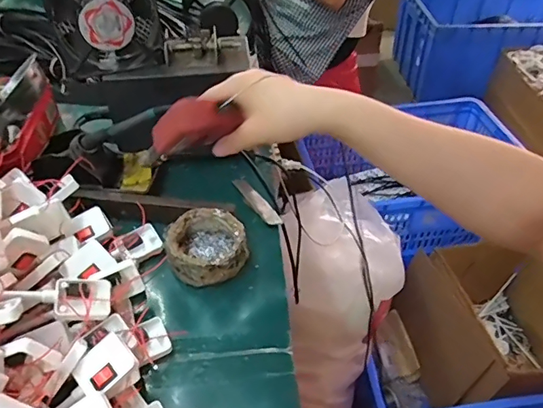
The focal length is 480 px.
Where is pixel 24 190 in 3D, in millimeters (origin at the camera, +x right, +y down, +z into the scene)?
(-258, -14, 497)

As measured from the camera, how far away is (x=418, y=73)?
6.185ft

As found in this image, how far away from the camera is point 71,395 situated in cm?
39.4

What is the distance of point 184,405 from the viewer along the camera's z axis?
43.2 centimetres

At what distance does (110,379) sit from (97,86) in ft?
1.163

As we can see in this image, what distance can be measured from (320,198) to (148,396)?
1.748 feet

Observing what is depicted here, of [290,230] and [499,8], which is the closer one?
[290,230]

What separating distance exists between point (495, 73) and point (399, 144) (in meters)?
1.686

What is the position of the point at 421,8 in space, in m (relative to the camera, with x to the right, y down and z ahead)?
(0.569, -0.741, 1.806)

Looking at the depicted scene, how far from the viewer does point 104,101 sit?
59.3 centimetres

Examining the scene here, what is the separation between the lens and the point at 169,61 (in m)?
0.590

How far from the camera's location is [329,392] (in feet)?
2.967

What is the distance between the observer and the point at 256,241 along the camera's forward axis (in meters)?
0.567

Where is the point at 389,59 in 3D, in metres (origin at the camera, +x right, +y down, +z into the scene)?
(0.549, -0.669, 2.204)

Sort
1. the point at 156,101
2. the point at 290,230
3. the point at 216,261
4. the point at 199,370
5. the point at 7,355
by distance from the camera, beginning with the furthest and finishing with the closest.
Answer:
the point at 290,230, the point at 156,101, the point at 216,261, the point at 199,370, the point at 7,355

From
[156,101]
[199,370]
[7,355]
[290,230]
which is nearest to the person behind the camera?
[7,355]

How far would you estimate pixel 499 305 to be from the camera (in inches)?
49.68

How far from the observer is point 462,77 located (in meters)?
1.828

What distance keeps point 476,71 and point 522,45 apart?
198 mm

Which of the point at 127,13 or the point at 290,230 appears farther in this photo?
the point at 290,230

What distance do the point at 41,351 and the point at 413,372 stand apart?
0.997 meters

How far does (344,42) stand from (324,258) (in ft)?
2.412

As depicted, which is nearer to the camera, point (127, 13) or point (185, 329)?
point (185, 329)
